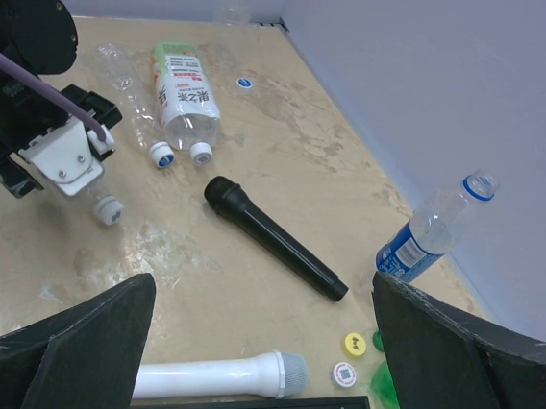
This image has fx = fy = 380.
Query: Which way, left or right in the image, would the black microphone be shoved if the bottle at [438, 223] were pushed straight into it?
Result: left
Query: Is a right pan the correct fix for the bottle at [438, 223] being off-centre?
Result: yes
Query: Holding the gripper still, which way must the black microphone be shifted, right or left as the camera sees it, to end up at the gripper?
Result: right
